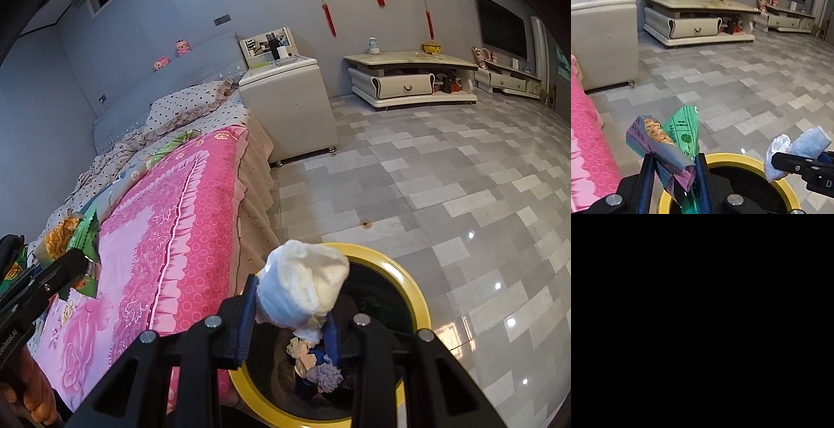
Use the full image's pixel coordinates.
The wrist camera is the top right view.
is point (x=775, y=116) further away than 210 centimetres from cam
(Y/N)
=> N
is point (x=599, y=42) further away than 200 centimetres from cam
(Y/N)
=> N
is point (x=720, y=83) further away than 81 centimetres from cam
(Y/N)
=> Y
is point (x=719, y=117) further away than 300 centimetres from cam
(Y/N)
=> N
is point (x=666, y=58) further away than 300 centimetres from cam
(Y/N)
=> N
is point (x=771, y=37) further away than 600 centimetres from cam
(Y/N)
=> N
